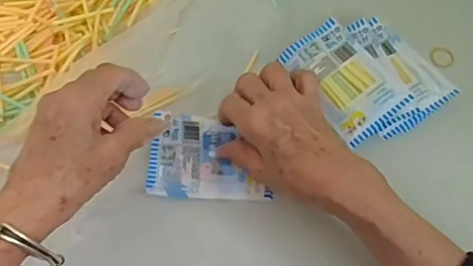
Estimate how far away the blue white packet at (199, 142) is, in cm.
39.8
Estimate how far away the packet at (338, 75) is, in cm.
40.2
